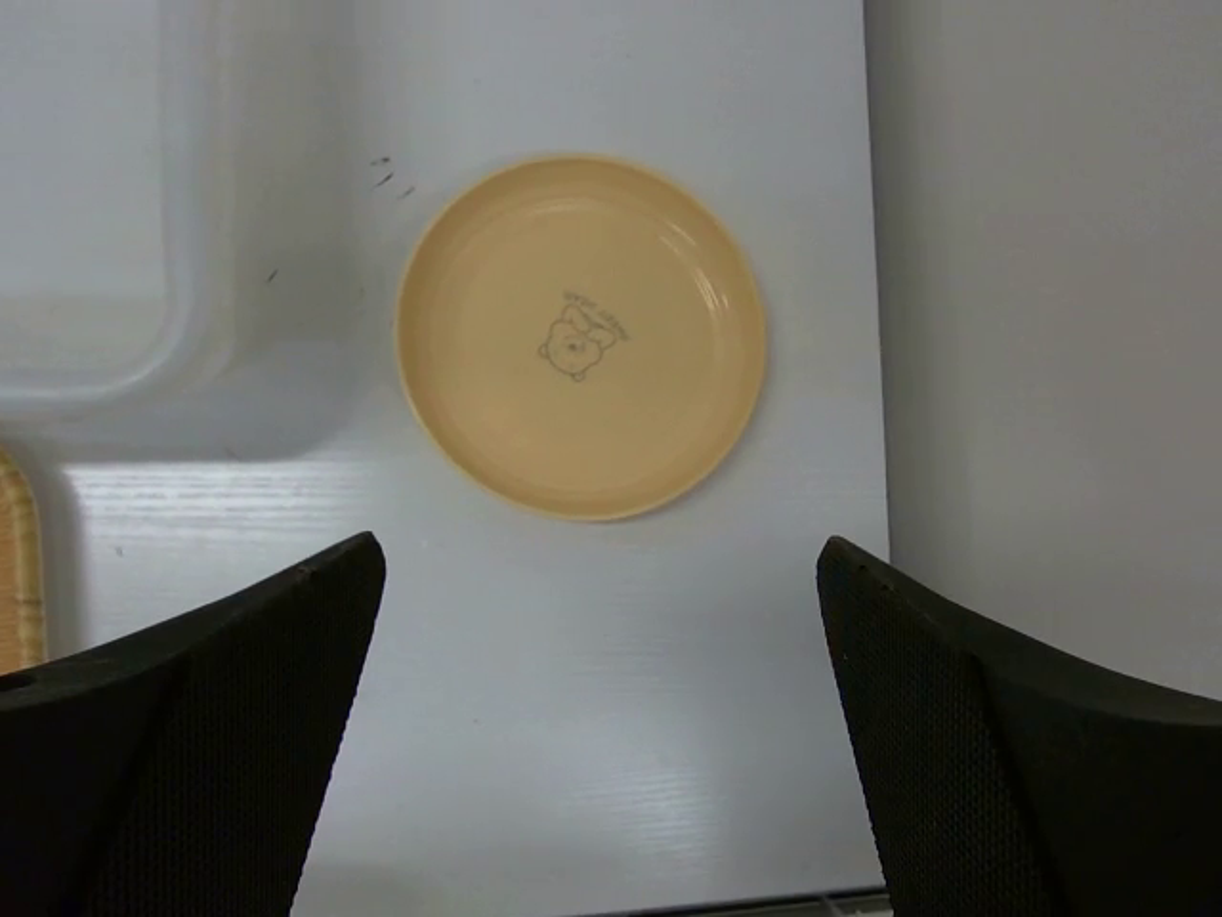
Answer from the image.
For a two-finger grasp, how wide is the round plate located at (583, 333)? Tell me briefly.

Best guess: 20.2 cm.

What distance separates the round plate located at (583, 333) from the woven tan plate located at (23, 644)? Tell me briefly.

About 30.9 cm apart.

